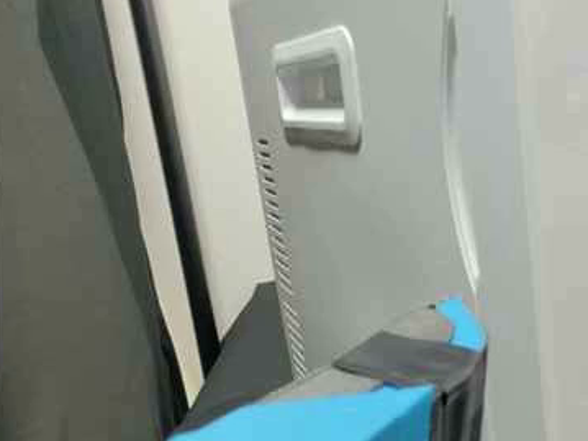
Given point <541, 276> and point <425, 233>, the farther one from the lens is point <425, 233>.
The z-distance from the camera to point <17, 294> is 1.22 m.
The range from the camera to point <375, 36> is 0.29 m.
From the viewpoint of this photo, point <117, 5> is 1.47 m away.
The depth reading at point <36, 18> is 1.23 m.
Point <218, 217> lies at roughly 1.53 m from the camera.
